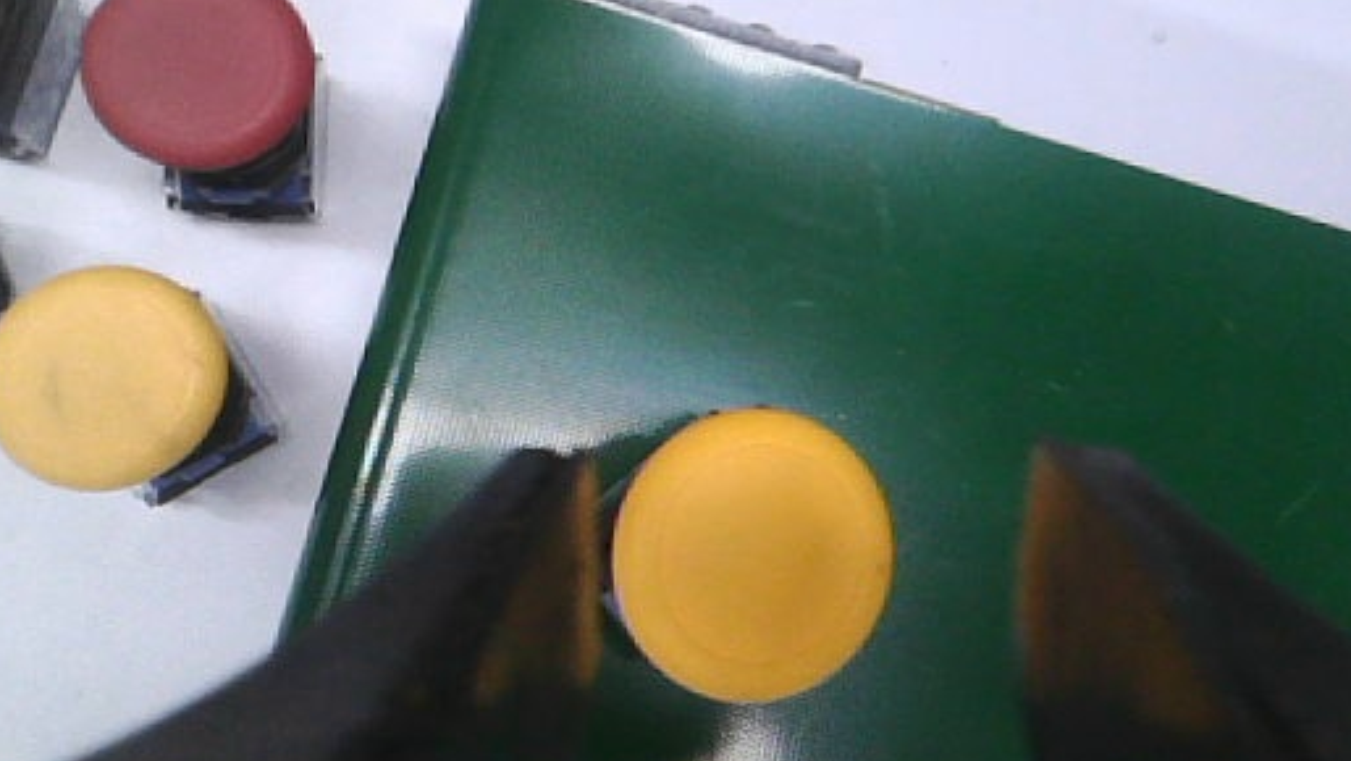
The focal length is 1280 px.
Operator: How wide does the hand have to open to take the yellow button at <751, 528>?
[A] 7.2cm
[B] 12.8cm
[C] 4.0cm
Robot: [C] 4.0cm
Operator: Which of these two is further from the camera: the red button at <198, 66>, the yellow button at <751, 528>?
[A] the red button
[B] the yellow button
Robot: [A] the red button
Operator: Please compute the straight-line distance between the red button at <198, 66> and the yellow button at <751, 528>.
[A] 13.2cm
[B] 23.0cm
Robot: [A] 13.2cm
